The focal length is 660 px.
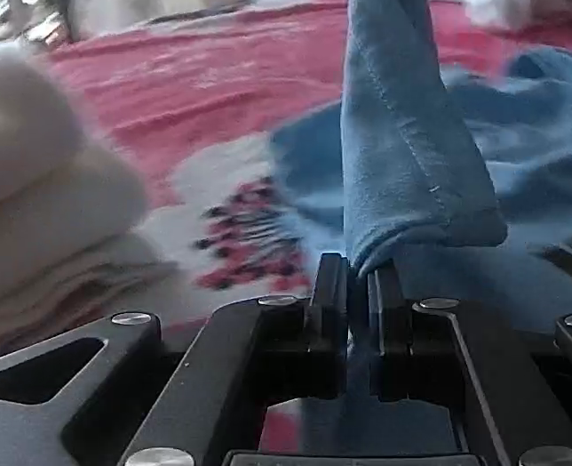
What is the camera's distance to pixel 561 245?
0.835 ft

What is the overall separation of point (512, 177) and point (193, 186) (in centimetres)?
18.7

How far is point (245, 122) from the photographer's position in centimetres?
46.3

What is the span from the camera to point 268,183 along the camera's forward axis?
38.0 cm

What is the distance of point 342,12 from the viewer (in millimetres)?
685

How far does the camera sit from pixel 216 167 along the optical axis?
40.9cm

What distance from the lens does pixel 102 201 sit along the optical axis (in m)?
0.295

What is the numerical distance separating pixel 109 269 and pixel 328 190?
0.387 feet

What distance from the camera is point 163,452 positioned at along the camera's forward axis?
0.224ft

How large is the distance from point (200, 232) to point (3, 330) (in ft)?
0.379

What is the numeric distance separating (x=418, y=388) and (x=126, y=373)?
4.5cm

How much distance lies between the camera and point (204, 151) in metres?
0.432

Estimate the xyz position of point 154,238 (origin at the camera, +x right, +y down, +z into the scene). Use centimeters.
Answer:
(-6.9, 0.4, 34.5)

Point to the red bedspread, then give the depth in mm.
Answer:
[176, 83], 548 mm

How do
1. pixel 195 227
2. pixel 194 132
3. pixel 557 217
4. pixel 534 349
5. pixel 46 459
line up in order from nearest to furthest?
1. pixel 46 459
2. pixel 534 349
3. pixel 557 217
4. pixel 195 227
5. pixel 194 132

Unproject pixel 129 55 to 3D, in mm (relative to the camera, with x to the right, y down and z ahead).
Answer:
(-160, -172, 640)

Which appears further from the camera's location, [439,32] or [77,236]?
[439,32]

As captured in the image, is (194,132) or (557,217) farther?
(194,132)
